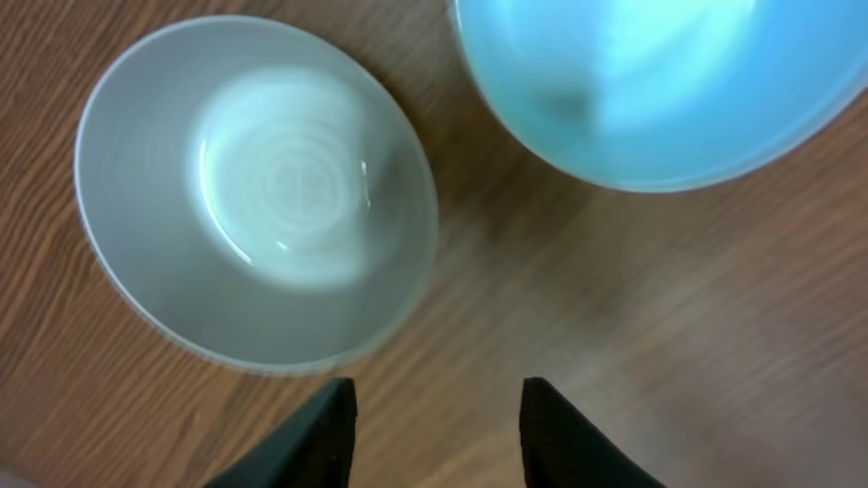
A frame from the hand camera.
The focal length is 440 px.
### Test: the bowl at (258, 197) width greater than 5.6 centimeters? True or false?
true

